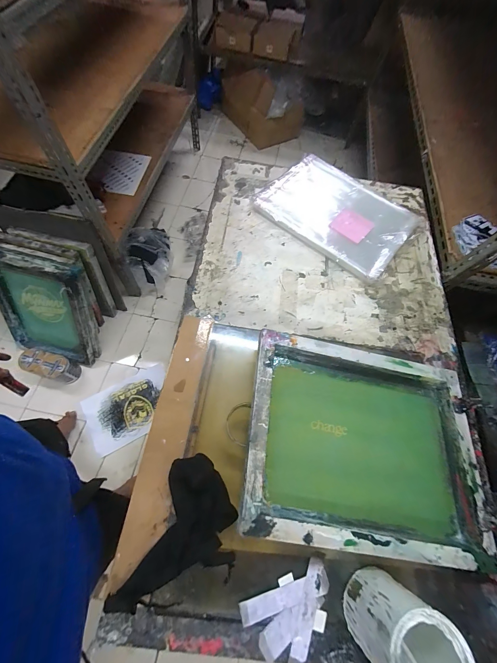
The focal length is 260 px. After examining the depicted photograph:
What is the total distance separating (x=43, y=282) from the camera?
1062 millimetres

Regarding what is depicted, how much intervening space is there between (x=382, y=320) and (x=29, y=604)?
750 mm

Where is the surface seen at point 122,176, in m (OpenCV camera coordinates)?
(-0.643, -0.791, 1.326)

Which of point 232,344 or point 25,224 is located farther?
point 25,224

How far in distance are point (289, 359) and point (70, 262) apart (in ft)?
3.317

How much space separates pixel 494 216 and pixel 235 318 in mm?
958

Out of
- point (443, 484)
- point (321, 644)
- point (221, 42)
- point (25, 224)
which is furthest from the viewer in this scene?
point (221, 42)

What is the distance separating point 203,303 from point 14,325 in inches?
45.09

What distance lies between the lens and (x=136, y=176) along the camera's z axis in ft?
4.425

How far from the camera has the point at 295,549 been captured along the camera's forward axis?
49.9 cm

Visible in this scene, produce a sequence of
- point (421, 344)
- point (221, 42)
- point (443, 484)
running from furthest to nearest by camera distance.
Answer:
1. point (221, 42)
2. point (421, 344)
3. point (443, 484)

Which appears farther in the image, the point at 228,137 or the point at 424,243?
the point at 228,137

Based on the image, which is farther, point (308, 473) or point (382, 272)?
point (382, 272)

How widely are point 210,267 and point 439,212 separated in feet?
2.474

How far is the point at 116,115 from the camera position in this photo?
96.7 cm

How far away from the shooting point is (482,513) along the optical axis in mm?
475

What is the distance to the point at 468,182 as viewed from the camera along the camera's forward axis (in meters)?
0.906

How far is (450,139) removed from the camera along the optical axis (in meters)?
1.002

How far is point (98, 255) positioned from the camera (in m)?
1.163

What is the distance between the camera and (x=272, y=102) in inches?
70.25

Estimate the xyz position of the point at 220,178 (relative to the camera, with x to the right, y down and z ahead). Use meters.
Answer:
(-0.092, -0.498, 0.843)

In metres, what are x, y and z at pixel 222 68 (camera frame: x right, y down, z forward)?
(-0.198, -1.998, 1.973)

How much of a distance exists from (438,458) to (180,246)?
1.564 m
